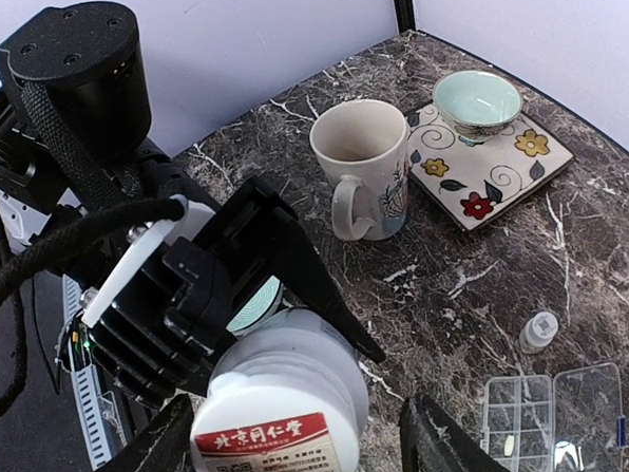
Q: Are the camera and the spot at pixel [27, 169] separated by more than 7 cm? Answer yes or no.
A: yes
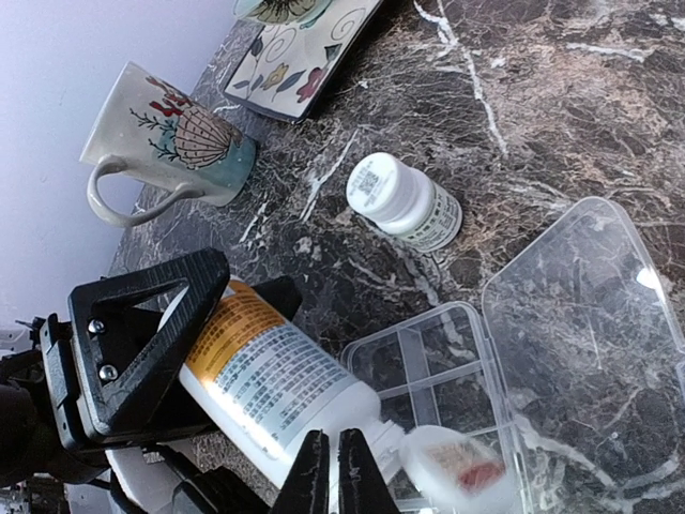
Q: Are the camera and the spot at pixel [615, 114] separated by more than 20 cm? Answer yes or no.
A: no
